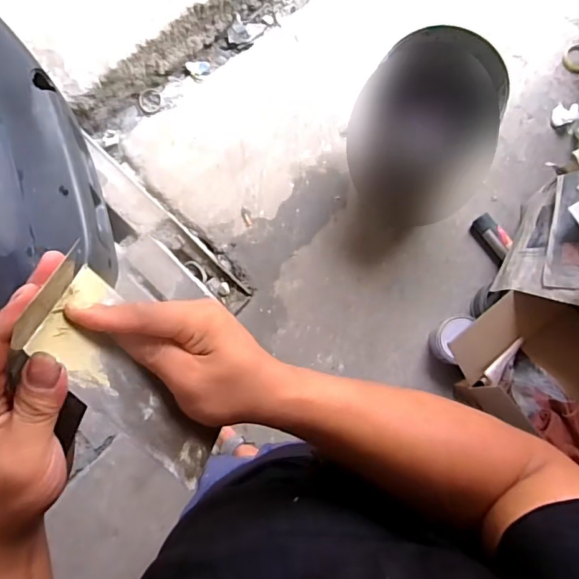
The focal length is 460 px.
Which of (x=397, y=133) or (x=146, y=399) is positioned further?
(x=397, y=133)

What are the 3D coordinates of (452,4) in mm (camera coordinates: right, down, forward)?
(527, -921, 1500)

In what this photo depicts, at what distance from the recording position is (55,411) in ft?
0.80

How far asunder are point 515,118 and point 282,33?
0.81 m

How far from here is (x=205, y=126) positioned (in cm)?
150.7

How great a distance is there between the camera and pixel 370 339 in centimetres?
135.8

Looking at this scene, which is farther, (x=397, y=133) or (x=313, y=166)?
(x=313, y=166)

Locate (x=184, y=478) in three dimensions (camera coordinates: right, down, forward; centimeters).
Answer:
(-6.3, 11.3, 27.6)

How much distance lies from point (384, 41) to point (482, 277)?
0.80 m

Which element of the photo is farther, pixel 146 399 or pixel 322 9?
pixel 322 9

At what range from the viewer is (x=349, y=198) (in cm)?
141.3

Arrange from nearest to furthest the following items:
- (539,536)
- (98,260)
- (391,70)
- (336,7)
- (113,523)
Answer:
(539,536) < (98,260) < (391,70) < (113,523) < (336,7)

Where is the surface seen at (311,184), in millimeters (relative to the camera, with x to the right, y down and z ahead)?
(70, -327, 1443)

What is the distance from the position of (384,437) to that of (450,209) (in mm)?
1168

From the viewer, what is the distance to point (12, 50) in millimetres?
920

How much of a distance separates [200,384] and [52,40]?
170.3cm

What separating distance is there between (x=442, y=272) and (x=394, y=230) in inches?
7.86

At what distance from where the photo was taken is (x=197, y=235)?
1450 millimetres

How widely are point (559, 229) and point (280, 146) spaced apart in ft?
2.72

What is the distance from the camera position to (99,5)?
1601mm

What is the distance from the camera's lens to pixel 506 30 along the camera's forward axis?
149.2 cm

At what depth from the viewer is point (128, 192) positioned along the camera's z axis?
4.884 feet

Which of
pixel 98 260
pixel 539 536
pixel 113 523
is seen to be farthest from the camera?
pixel 113 523
